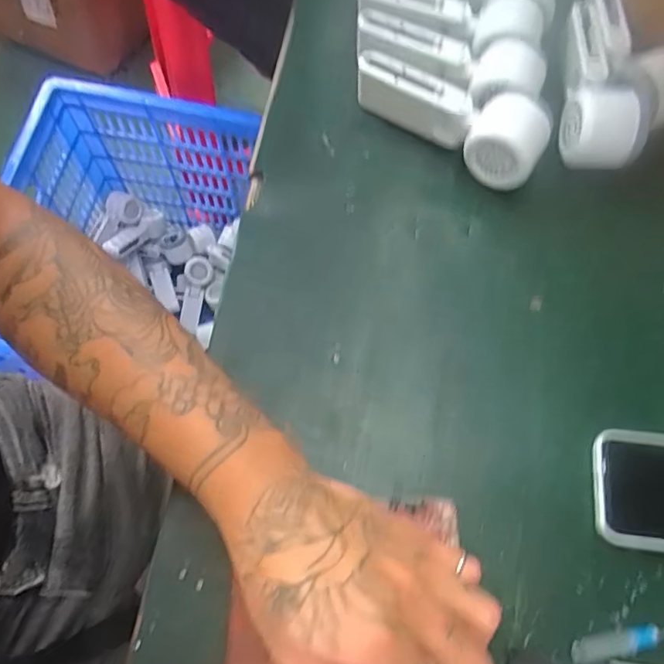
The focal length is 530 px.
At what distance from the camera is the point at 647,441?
35.5 centimetres

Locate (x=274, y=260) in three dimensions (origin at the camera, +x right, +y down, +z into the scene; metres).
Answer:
(-0.044, -0.056, 0.423)

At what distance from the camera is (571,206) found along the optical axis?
0.417m

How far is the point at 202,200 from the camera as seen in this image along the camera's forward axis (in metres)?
1.133

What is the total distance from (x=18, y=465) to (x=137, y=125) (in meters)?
0.694

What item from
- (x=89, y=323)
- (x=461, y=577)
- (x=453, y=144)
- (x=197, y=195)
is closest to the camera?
(x=461, y=577)

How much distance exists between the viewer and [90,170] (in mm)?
1066

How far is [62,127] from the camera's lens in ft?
3.097

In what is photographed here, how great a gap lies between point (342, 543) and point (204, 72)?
0.972m

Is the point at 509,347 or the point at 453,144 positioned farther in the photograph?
the point at 453,144

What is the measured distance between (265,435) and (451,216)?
0.802ft

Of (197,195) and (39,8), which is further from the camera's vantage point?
(39,8)

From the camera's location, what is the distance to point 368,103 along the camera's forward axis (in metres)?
0.465

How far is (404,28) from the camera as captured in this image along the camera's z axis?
460mm

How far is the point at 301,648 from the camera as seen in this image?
232 millimetres

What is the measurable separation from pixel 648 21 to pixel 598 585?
52.6 cm

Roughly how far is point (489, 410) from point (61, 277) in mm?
298

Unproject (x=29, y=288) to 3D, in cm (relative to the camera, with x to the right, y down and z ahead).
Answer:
(-17.2, -2.4, 31.3)

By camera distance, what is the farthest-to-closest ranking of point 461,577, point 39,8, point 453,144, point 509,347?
1. point 39,8
2. point 453,144
3. point 509,347
4. point 461,577

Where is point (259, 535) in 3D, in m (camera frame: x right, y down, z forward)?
(-0.035, 0.099, 0.254)

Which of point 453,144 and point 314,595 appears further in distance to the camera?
point 453,144

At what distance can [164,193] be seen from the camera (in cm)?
113.3

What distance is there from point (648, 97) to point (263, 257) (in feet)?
1.075
